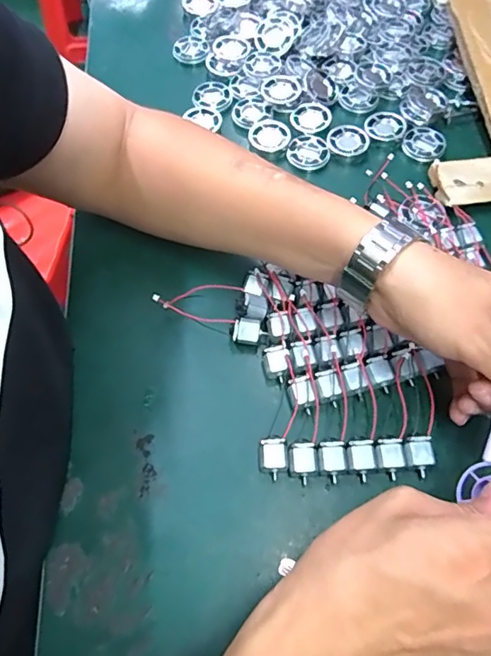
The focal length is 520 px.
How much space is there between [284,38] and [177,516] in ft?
1.570

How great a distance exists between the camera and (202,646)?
0.311 m

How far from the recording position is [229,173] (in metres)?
0.363

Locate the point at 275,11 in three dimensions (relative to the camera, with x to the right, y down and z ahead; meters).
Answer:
(0.033, -0.350, 0.579)

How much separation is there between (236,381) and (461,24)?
0.434 metres

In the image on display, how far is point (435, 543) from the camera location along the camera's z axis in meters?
0.232

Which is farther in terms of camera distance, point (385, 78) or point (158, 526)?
point (385, 78)

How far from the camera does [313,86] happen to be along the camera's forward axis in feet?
1.715

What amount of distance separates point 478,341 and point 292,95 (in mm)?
345

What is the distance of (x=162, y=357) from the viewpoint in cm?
40.9

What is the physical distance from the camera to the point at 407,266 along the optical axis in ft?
0.980

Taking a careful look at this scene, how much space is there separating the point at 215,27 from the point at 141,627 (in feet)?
1.857

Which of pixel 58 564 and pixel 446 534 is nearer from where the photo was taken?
pixel 446 534

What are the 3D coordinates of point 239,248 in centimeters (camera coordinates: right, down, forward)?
(-0.4, -5.8, 38.0)

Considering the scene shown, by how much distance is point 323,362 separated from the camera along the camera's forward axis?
387 mm

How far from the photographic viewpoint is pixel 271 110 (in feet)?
1.702

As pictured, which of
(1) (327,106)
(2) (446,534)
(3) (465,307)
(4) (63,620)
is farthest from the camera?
(1) (327,106)

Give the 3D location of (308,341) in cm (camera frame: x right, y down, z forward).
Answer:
(4.7, 1.0, 39.2)

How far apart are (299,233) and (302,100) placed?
0.792ft

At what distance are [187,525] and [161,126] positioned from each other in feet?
0.928

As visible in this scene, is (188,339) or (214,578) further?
(188,339)

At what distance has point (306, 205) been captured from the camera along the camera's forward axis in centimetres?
33.9

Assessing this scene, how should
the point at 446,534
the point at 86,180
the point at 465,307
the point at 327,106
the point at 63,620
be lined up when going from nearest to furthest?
the point at 446,534
the point at 465,307
the point at 63,620
the point at 86,180
the point at 327,106
